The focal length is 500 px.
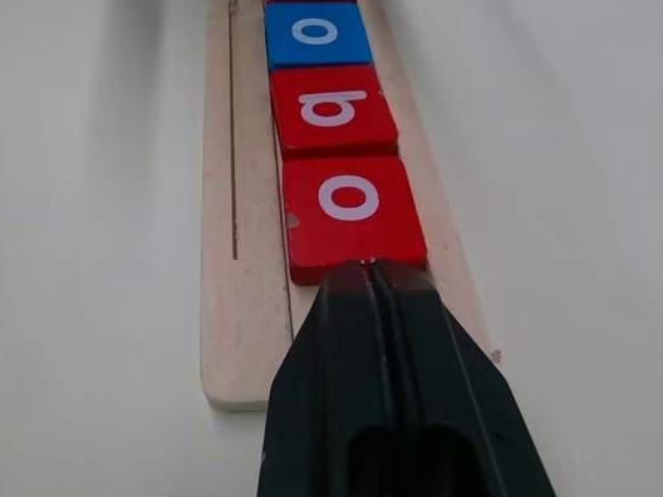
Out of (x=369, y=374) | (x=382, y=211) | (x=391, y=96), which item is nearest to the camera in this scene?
(x=369, y=374)

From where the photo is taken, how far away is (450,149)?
158mm

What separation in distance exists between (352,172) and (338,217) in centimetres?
1.6

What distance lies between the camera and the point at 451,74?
0.584 feet

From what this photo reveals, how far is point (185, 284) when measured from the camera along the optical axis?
0.428ft

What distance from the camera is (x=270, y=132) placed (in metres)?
0.148

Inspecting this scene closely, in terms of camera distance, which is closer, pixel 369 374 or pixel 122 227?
pixel 369 374

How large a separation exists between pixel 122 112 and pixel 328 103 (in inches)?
2.89

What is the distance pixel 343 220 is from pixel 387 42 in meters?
0.100

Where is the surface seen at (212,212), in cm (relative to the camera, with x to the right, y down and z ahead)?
(-3.2, -1.0, 13.2)

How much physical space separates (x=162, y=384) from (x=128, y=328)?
18 mm

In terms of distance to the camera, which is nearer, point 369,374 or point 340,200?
point 369,374

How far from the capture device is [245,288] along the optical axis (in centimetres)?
11.7

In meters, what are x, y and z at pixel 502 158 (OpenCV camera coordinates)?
(0.055, -0.029, 0.158)

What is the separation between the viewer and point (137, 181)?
0.149 meters

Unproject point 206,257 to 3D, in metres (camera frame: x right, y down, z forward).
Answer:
(-0.031, 0.002, 0.123)

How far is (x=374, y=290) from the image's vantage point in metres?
0.077

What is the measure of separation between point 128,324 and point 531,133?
138 millimetres

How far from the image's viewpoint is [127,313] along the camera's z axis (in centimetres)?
12.7

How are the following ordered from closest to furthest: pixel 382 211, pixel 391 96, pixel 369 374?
1. pixel 369 374
2. pixel 382 211
3. pixel 391 96

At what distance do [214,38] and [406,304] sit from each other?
14.2 cm

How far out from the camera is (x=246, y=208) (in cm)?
13.2
